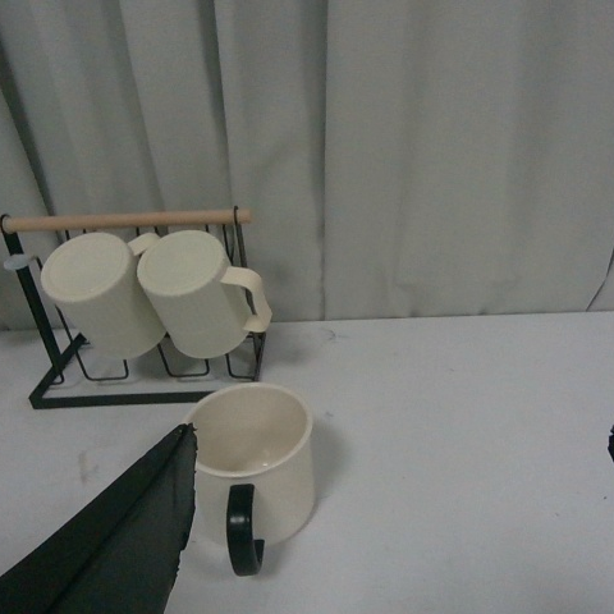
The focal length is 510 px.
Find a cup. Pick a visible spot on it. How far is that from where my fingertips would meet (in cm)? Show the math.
Where the fingertips would meet: at (382, 427), depth ~ 10.0 cm
Cup: at (274, 466), depth ~ 32.0 cm
Forward = object depth - fingertip depth = 32.0 - 10.0 = 22.0 cm
Right of the fingertips ~ -5.1 cm
Down from the fingertips ~ 7.4 cm
Straight-line distance = sqrt(forward**2 + right**2 + down**2) = sqrt(22.0**2 + (-5.1)**2 + 7.4**2) = 23.8 cm
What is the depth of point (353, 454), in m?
0.451
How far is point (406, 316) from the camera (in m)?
0.649
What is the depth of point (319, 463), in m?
0.441
